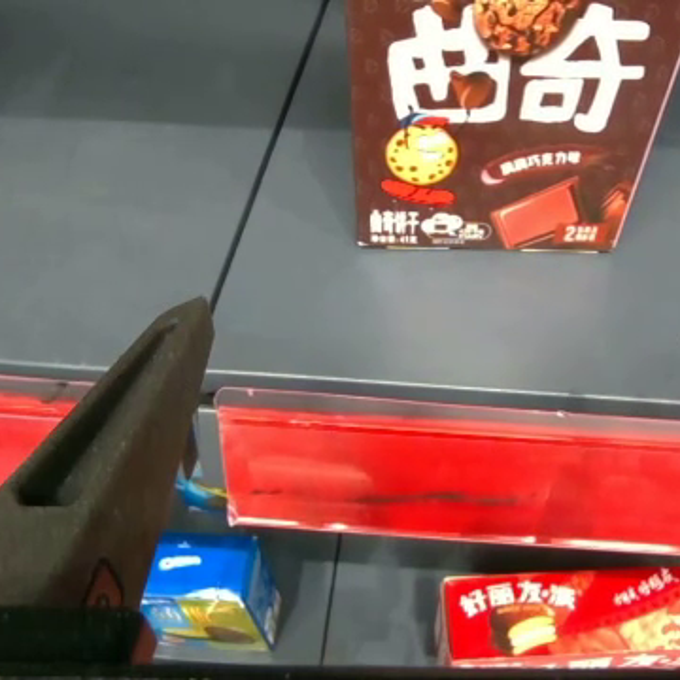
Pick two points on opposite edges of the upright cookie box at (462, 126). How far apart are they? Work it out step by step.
Actual size ≈ 8.8 cm
Edge pixels: (352, 126), (658, 126)
Size in pixels = 658 − 352 = 306 px
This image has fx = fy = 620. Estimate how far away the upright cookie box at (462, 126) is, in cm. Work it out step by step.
Distance from the camera = focal length × actual size / size in pixels = 620 × 8.8 / 306 = 17.8 cm
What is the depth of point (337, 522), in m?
0.19
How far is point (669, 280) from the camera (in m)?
0.21
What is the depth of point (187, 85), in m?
0.28
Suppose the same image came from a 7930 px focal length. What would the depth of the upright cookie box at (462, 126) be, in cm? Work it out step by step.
Distance from the camera = focal length × actual size / size in pixels = 7930 × 8.8 / 306 = 228.1 cm
